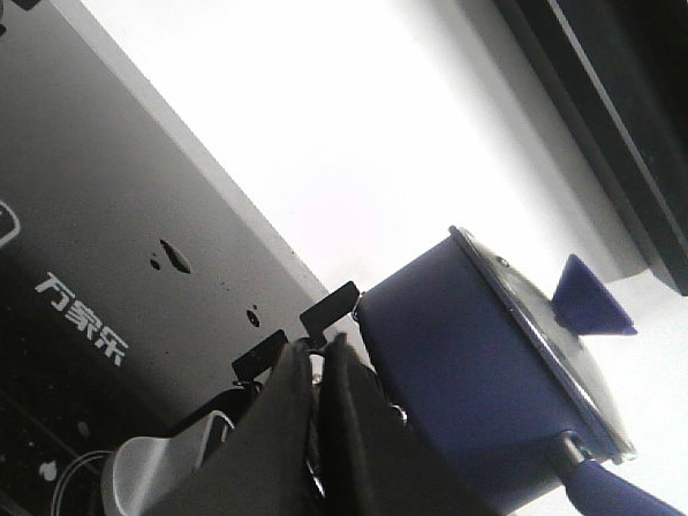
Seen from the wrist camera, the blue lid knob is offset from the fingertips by 16.4 cm right.
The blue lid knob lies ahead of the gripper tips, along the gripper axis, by 20.6 cm.
